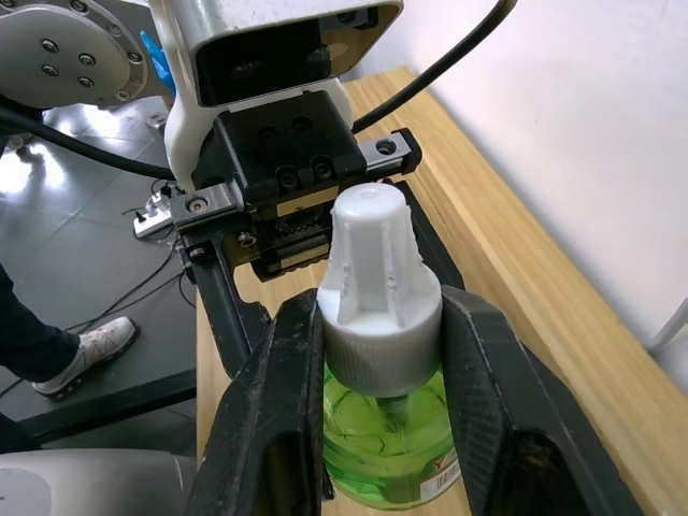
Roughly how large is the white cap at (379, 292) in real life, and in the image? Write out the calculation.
Actual size ≈ 4.4 cm
Edges: (379, 184), (379, 396)
Size in pixels = 396 - 184 = 212 px
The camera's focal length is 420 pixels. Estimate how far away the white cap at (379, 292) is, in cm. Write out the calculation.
Depth = focal length × actual size / size in pixels = 420 × 4.4 / 212 = 8.7 cm
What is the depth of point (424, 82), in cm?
18.6
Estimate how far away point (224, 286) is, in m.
0.12
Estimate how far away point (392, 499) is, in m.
0.10
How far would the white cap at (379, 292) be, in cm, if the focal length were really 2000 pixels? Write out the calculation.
Depth = focal length × actual size / size in pixels = 2000 × 4.4 / 212 = 41.5 cm
